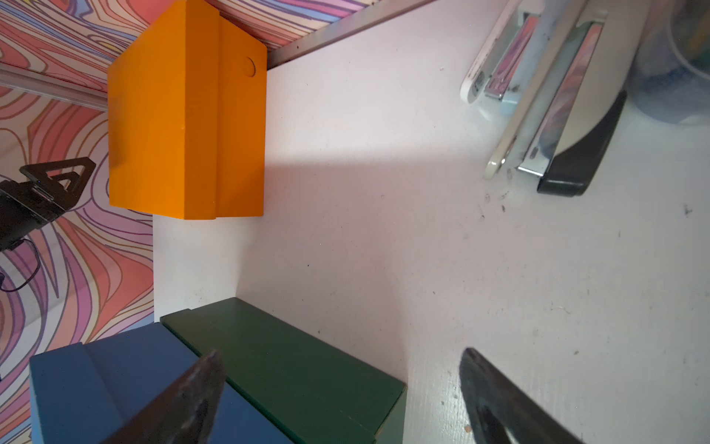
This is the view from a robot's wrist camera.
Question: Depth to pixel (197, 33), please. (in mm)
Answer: Around 310 mm.

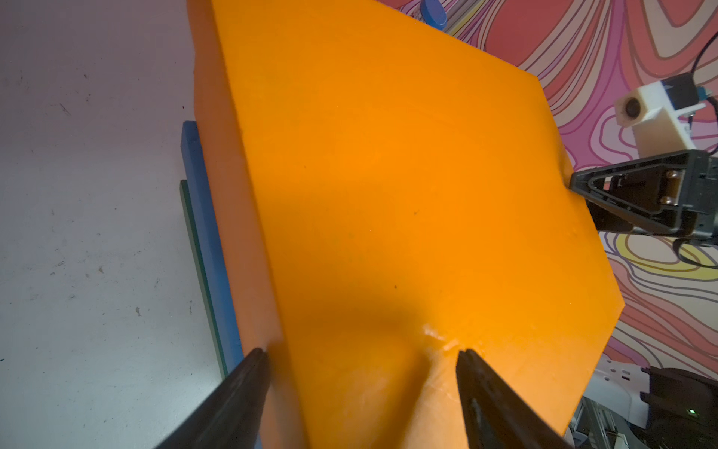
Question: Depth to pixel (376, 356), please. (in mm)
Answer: Around 90 mm.

